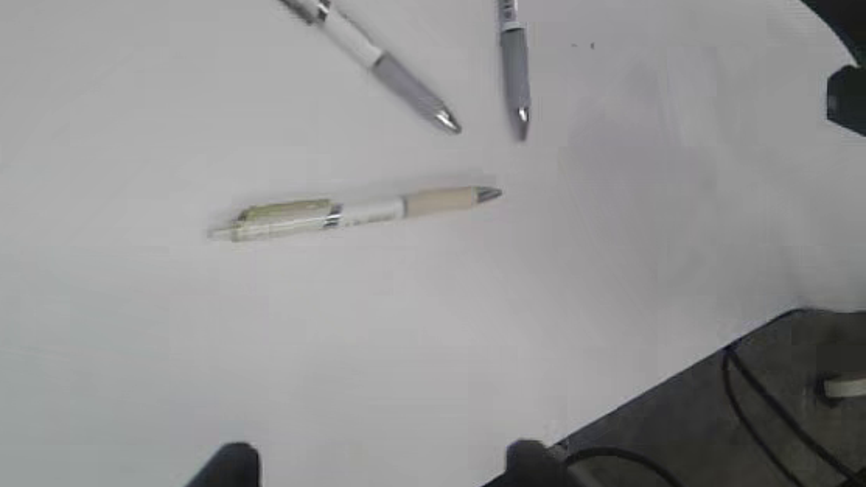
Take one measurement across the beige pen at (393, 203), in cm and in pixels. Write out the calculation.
True size ~ 14.2 cm
Endpoints: (216, 229), (496, 189)
Apparent size = sqrt((496 - 216)**2 + (229 - 189)**2) = 283 px
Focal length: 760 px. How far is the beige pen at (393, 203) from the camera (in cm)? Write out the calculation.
Distance from the camera = focal length * true size / apparent size = 760 * 14.2 / 283 = 38.1 cm
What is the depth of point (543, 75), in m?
0.41
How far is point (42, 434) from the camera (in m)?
0.34
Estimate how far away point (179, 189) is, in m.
0.35
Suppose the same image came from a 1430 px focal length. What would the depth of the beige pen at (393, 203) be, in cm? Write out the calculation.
Distance from the camera = focal length * true size / apparent size = 1430 * 14.2 / 283 = 71.8 cm
